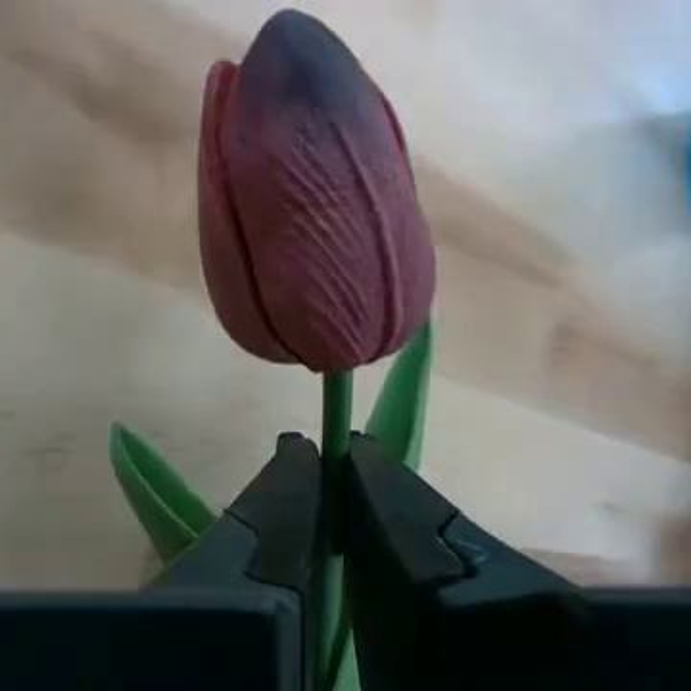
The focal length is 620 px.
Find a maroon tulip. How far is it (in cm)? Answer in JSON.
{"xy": [319, 258], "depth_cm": 8.3}
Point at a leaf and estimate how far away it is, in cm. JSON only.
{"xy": [400, 411], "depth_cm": 15.5}
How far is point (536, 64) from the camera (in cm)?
20.0
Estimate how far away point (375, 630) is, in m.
0.075
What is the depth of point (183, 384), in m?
0.130
